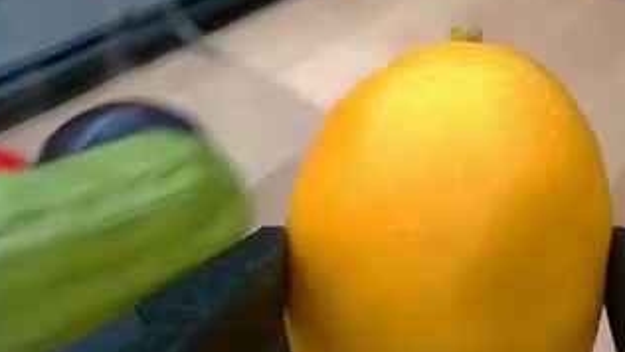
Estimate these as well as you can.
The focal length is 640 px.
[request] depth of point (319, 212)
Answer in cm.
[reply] That's 9.7 cm.
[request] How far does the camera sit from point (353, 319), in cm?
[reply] 9.2 cm from the camera.
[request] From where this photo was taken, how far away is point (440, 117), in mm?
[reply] Approximately 88 mm.
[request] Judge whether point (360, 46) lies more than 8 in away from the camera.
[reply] Yes.
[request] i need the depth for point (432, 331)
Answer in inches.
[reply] Maybe 3.4 in.
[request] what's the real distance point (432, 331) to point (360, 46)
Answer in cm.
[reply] Close to 33.9 cm.
